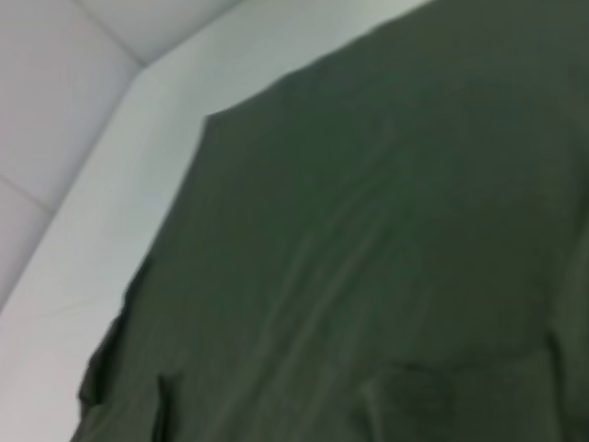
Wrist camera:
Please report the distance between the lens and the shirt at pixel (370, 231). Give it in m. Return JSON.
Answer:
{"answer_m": 0.421}
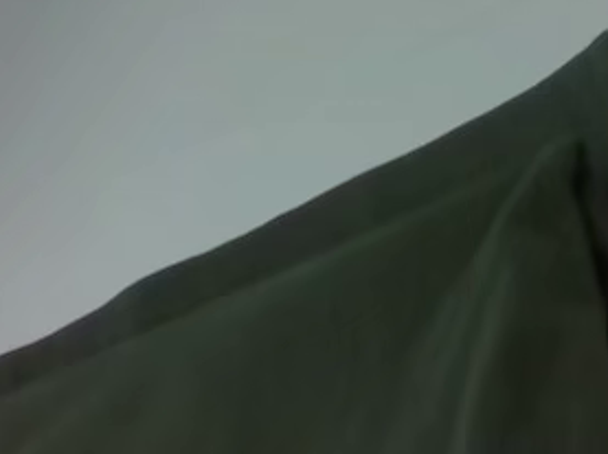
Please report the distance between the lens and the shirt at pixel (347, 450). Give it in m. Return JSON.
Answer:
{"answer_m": 0.333}
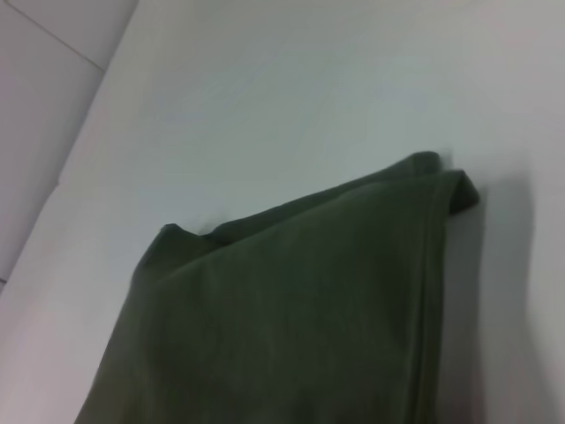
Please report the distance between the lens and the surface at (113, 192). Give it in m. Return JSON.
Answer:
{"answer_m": 0.638}
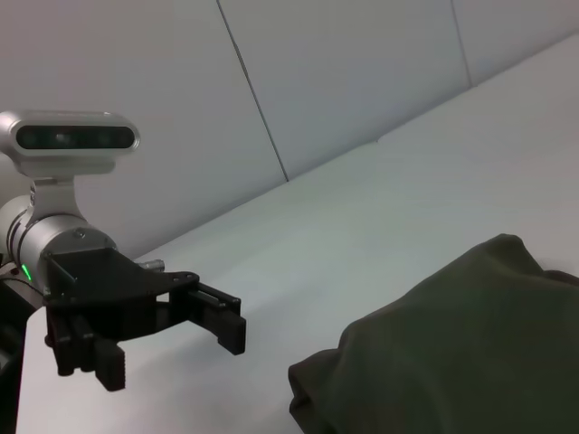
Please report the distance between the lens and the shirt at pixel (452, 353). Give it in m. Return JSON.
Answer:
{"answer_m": 0.381}
